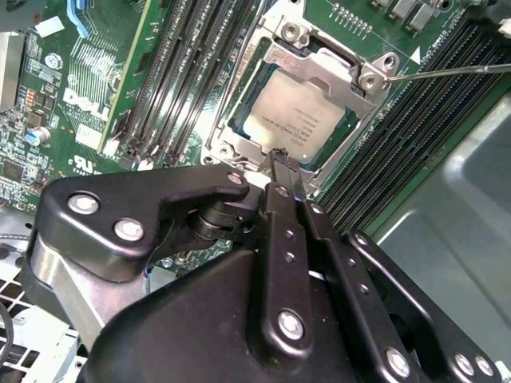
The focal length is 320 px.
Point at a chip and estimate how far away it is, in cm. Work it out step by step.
Location: (297, 120)
Opposite edges: (257, 97), (325, 141)
Apparent size = √((325 − 257)² + (141 − 97)²) = 81 px
Actual size ≈ 4.3 cm
Depth = focal length × actual size / apparent size = 320 × 4.3 / 81 = 17.0 cm
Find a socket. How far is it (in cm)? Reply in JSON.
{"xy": [289, 34], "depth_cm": 14.7}
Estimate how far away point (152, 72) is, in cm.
15.7
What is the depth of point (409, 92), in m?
0.159
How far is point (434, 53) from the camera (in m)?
0.154
